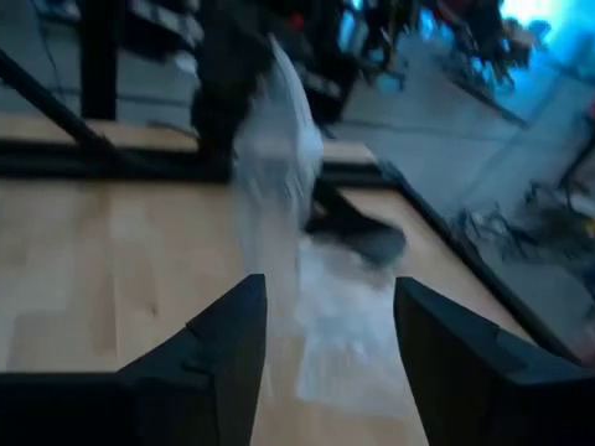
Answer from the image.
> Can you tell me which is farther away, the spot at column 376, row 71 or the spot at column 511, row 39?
the spot at column 511, row 39
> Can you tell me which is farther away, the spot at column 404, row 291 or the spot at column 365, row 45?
the spot at column 365, row 45
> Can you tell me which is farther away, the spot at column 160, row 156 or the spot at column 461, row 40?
the spot at column 461, row 40
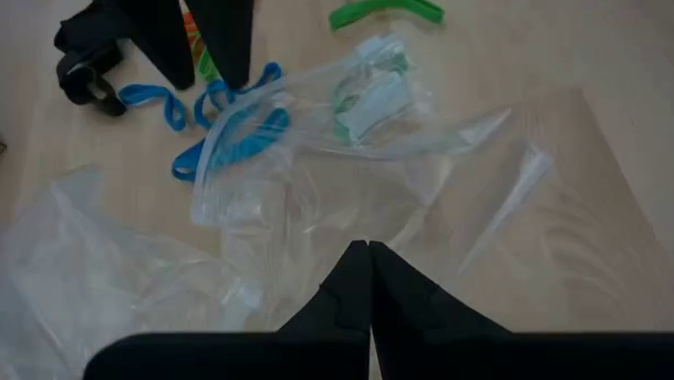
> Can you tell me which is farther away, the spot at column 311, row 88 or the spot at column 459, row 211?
the spot at column 311, row 88
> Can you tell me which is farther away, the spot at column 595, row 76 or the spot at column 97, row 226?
the spot at column 97, row 226
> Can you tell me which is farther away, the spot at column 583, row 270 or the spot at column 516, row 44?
the spot at column 516, row 44
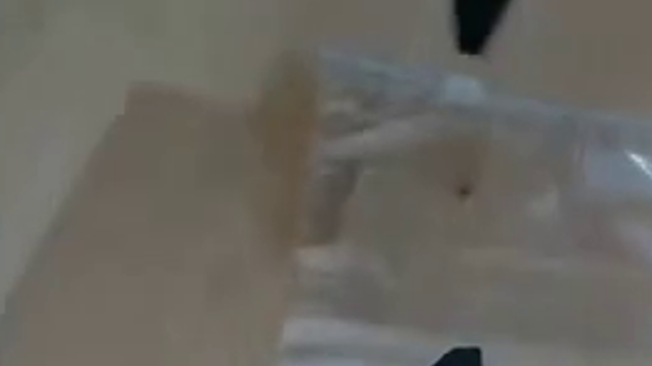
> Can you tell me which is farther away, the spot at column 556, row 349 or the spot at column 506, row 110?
the spot at column 506, row 110
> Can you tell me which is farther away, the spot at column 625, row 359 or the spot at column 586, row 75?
the spot at column 586, row 75
